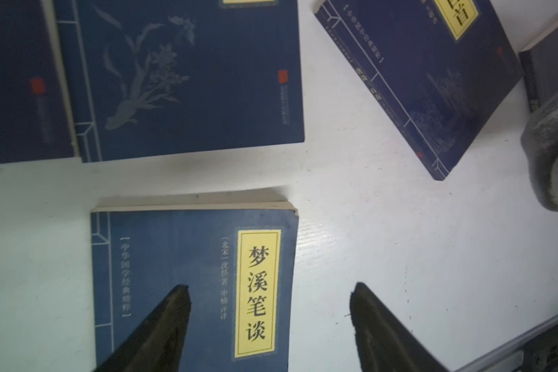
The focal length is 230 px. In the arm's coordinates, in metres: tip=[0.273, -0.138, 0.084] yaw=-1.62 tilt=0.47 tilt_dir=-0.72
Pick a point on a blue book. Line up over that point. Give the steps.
Blue book: at (218, 248)
Where the gripper would land: (243, 233)
Error right in the picture ~ -0.018 m
Error up in the picture ~ -0.010 m
Picture right, in the arm's axes = (cos(yaw), sin(yaw)) = (cos(-1.62), sin(-1.62)) = (-0.049, -0.999)
Picture up, in the arm's axes = (-sin(yaw), cos(yaw)) = (0.999, -0.049)
Move = error right * picture right + error up * picture up = -0.018 * (-0.049, -0.999) + (-0.010) * (0.999, -0.049) = (-0.009, 0.018) m
New position = tip + move = (0.273, -0.138) + (-0.009, 0.018) = (0.264, -0.120) m
Length of the move = sqrt((-0.009)**2 + 0.018**2) = 0.02012 m
Already lined up (within 0.02 m)? 0.02012 >= 0.02, so no
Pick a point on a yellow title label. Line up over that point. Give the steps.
Yellow title label: at (258, 243)
Where the gripper would land: (243, 233)
Error right in the picture ~ 0.011 m
Error up in the picture ~ -0.008 m
Picture right, in the arm's axes = (cos(yaw), sin(yaw)) = (cos(-1.62), sin(-1.62)) = (-0.049, -0.999)
Picture up, in the arm's axes = (-sin(yaw), cos(yaw)) = (0.999, -0.049)
Move = error right * picture right + error up * picture up = 0.011 * (-0.049, -0.999) + (-0.008) * (0.999, -0.049) = (-0.009, -0.011) m
New position = tip + move = (0.273, -0.138) + (-0.009, -0.011) = (0.264, -0.149) m
Length of the move = sqrt((-0.009)**2 + (-0.011)**2) = 0.014 m
Already lined up (within 0.02 m)? 0.014 < 0.02, so yes
